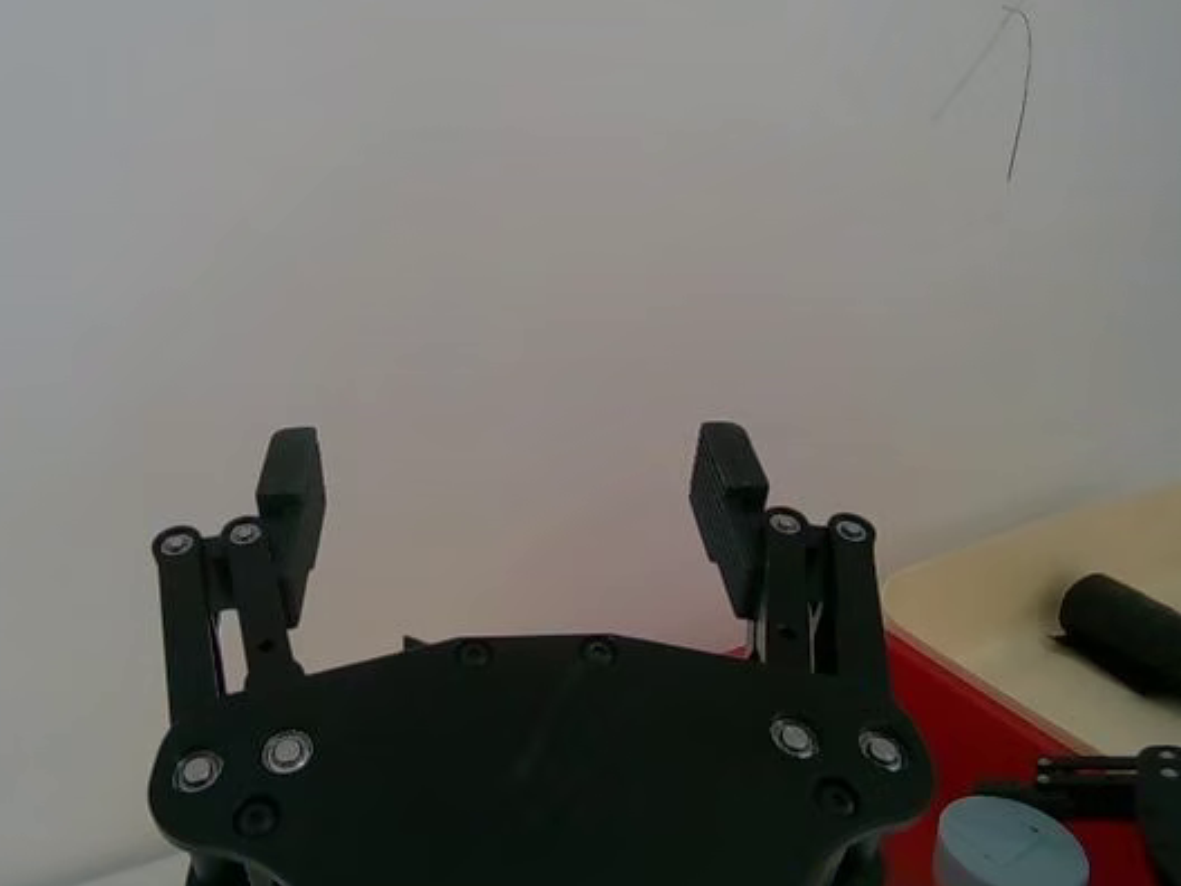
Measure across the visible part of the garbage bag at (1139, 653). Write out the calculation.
Actual size ≈ 5.9 cm
Edge pixels: (1124, 684), (1165, 605)
Size in the image = √((1165 - 1124)² + (684 - 605)²) = 89 px
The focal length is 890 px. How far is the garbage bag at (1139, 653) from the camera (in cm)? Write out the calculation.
Distance = focal length × actual size / size in the image = 890 × 5.9 / 89 = 59.0 cm
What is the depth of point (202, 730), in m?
0.111
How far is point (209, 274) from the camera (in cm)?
39.4
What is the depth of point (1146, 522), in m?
0.653
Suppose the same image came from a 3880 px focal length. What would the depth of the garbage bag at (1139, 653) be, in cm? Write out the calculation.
Distance = focal length × actual size / size in the image = 3880 × 5.9 / 89 = 257.2 cm
